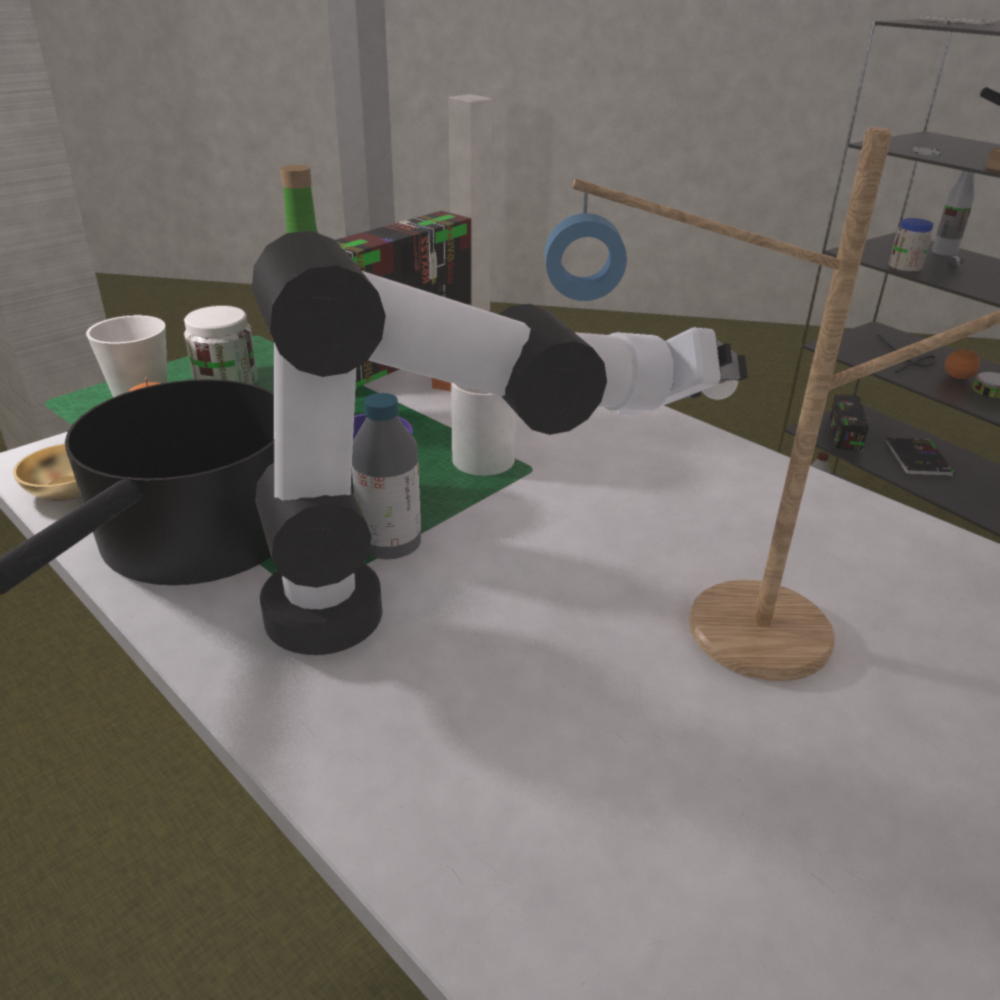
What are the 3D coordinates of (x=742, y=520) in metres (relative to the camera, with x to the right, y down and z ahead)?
(0.252, 0.021, 0.896)

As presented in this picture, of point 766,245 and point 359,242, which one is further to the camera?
point 359,242

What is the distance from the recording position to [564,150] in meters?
3.58

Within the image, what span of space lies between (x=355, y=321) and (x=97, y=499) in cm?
27.3

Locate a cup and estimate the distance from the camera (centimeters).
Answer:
(131, 355), 103.0 centimeters

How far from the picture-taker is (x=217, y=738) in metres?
0.64

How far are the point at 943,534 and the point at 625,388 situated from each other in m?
0.41

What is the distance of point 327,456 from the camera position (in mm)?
641

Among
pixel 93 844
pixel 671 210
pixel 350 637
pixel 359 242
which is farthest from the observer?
pixel 93 844

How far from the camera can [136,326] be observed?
3.587ft

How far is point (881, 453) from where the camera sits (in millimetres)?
2319

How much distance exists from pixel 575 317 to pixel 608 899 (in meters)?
3.47

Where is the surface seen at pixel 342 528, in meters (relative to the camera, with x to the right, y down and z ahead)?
(-0.121, 0.022, 0.664)

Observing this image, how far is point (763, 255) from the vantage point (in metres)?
3.68

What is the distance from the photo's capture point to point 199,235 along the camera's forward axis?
404.1 cm

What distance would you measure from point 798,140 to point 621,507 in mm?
3074

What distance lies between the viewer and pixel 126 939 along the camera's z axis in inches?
56.18

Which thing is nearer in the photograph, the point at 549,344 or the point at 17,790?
the point at 549,344
